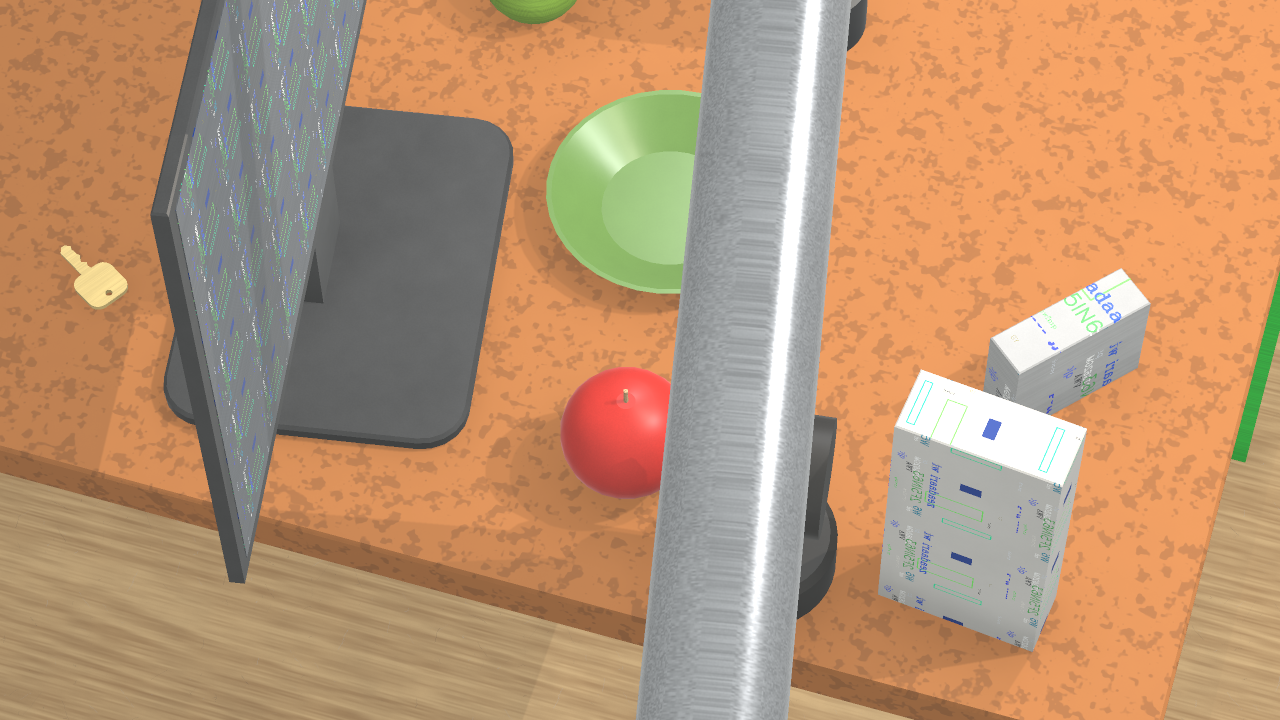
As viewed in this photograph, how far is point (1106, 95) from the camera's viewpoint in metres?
2.112

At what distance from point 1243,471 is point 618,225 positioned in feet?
3.345

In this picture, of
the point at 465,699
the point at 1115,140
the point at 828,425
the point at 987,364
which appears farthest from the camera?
the point at 465,699

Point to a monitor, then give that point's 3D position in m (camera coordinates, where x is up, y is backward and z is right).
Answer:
[341,227], at (0.075, -2.055, -0.169)

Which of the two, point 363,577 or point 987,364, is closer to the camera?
point 987,364

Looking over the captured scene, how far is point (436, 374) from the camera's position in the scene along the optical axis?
200.2cm

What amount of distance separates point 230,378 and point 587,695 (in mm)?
1153

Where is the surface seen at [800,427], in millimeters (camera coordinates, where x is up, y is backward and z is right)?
(-22, -1202, 53)

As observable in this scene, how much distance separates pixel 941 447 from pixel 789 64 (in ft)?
1.885

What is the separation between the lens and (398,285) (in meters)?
2.033

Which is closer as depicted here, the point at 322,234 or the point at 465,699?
the point at 322,234

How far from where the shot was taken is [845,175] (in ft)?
6.834

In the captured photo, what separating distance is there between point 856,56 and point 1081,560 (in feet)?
1.164

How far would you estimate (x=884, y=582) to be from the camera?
6.309 ft

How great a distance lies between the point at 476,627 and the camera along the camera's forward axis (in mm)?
2864

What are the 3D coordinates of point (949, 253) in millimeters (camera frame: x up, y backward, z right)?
(60, -2054, 175)

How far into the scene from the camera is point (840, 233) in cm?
206.2

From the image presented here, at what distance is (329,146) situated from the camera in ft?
6.341
